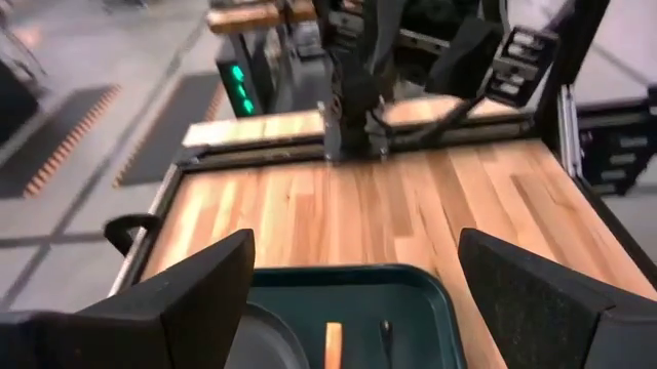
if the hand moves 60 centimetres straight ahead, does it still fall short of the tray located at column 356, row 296 Nope
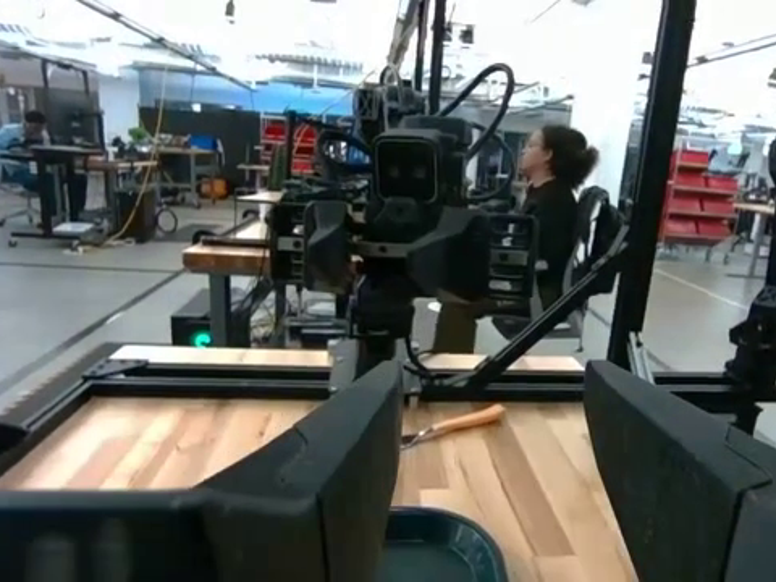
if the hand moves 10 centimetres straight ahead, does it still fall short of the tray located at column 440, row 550 Yep
